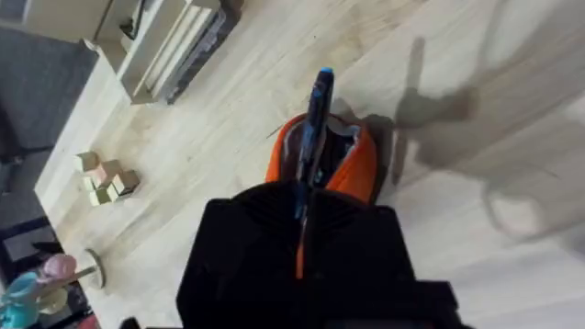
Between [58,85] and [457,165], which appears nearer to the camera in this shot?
[457,165]

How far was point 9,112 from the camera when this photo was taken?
296.2 cm

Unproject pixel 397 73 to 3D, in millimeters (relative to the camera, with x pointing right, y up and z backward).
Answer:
(102, 89, -325)

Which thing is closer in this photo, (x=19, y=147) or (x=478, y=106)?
(x=478, y=106)

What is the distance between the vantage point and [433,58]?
0.997 ft

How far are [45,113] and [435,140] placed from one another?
3046 millimetres

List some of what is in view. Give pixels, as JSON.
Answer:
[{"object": "dark pen", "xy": [312, 129]}]

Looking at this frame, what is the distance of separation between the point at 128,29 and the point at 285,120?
0.26 metres

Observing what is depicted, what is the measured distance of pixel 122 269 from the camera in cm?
75.1

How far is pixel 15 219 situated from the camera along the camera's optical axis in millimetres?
3547

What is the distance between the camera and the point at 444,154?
320mm

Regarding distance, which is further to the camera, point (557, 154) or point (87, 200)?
point (87, 200)

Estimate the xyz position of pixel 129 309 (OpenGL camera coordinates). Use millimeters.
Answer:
(-372, -332, -778)

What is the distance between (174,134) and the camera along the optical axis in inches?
21.17

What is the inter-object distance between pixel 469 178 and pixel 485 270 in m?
0.09

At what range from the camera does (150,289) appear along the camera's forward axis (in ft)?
2.31

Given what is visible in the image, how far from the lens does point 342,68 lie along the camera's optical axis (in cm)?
35.5

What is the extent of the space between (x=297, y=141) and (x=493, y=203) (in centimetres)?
18.9
